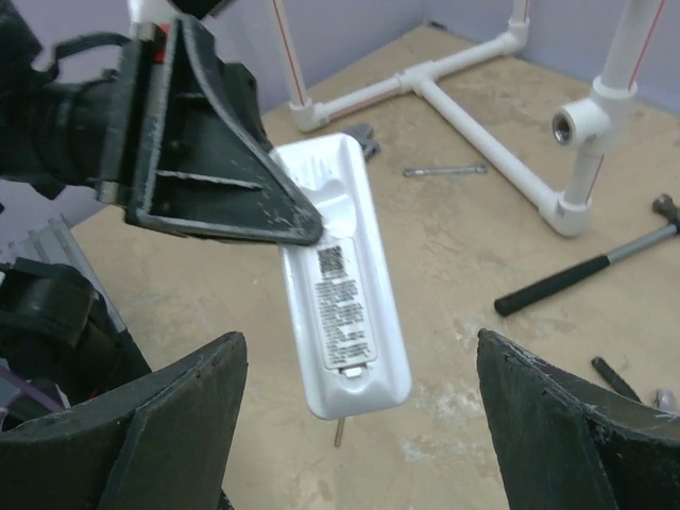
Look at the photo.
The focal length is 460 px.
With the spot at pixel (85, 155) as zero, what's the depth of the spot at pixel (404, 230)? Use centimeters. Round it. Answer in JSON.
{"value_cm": 31}
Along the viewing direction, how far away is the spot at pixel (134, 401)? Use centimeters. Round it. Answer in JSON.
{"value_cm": 9}
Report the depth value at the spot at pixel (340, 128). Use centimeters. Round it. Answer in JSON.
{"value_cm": 70}
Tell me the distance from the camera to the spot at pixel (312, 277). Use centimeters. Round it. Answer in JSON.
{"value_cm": 21}
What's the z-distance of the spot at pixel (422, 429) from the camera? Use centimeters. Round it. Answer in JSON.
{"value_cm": 40}
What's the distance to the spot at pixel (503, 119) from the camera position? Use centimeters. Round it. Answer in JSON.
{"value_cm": 65}
